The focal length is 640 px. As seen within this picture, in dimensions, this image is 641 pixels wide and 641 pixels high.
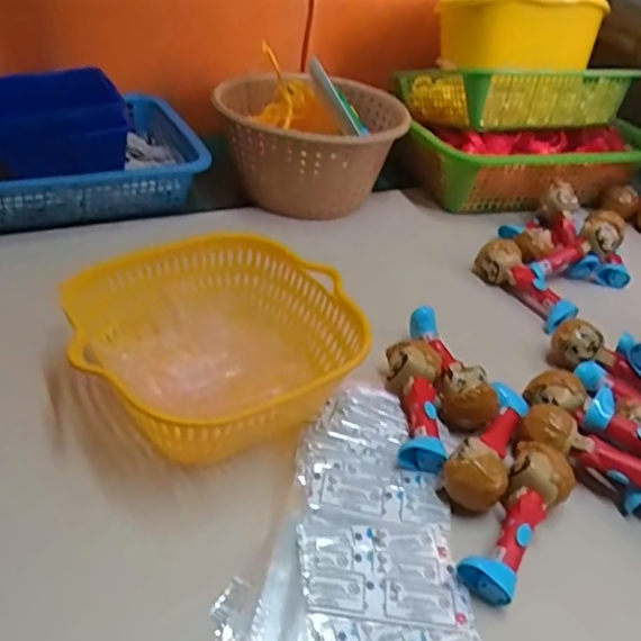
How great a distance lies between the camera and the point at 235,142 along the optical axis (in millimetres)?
738

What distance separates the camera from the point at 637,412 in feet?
1.691

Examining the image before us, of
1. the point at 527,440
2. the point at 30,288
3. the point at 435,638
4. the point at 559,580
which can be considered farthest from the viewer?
the point at 30,288

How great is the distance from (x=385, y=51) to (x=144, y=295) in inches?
25.21

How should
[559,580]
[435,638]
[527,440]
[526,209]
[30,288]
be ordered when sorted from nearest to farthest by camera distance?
[435,638]
[559,580]
[527,440]
[30,288]
[526,209]

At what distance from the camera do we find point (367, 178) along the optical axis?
30.55 inches

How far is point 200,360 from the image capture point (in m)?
0.533

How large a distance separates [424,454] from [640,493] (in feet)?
0.533

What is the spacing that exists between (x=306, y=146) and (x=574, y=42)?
1.323 feet

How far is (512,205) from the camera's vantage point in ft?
2.795

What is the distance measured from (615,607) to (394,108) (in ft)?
2.189

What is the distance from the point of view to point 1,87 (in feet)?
2.309

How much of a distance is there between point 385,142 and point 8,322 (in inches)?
18.29

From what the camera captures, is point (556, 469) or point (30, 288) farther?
point (30, 288)

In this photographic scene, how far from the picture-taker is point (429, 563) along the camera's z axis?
41.7 cm

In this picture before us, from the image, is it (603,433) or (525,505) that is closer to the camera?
(525,505)

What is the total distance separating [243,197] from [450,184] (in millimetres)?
258

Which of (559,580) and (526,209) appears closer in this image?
(559,580)

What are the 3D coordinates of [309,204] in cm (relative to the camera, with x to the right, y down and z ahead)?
(-1.3, -13.9, 76.9)

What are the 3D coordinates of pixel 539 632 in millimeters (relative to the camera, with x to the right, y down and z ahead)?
(138, 198, 408)

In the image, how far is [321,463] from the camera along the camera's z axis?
18.33 inches

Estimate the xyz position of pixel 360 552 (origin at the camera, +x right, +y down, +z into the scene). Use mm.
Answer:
(26, 150, 416)

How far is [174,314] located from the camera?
553mm
